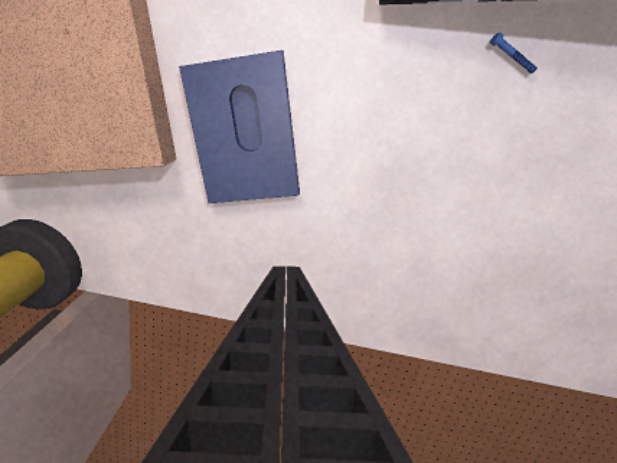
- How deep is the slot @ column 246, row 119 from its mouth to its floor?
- ~0.008 m
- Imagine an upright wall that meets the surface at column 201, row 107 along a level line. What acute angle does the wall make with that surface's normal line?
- ~0°
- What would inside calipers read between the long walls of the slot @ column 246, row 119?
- ~0.021 m
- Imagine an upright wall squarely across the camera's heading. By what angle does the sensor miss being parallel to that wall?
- ~66°
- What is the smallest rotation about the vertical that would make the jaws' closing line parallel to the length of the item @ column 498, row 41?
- ~34°
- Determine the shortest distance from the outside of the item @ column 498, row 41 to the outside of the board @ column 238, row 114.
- ~0.136 m
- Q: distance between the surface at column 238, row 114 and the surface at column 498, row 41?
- ~0.181 m
